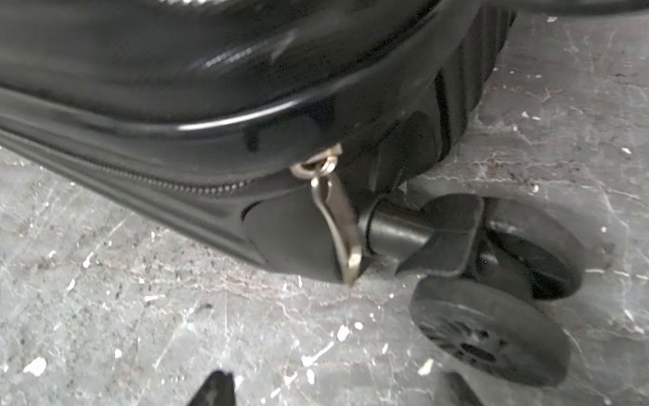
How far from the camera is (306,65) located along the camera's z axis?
0.285ft

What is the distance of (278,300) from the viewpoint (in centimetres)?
21.4

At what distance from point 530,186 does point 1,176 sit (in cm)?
34.8

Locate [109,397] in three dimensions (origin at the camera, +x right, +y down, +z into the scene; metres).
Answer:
(-0.096, 0.079, 0.216)

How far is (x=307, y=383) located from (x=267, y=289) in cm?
4.4

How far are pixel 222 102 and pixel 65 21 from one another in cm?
3.3

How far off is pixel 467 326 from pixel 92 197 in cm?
24.4

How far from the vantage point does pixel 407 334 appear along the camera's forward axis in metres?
0.190

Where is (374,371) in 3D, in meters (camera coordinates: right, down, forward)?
(0.020, 0.061, 0.187)

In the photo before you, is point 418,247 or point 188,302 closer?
point 418,247

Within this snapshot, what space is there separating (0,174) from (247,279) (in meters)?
0.227

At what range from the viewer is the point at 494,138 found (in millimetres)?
222

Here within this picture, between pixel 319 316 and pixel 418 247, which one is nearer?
pixel 418 247

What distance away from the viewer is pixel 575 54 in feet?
0.766

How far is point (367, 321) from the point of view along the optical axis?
0.197 metres

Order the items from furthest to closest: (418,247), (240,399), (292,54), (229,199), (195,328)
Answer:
(195,328), (240,399), (418,247), (229,199), (292,54)

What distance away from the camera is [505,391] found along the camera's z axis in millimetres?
170

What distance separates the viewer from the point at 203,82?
0.285 ft

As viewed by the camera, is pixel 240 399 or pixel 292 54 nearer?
pixel 292 54

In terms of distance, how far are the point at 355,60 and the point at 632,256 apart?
0.155m

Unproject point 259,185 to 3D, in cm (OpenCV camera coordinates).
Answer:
(-1.7, -0.5, 12.0)

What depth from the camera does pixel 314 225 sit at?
0.459 feet

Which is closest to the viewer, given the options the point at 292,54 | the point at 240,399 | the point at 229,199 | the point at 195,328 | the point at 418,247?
the point at 292,54
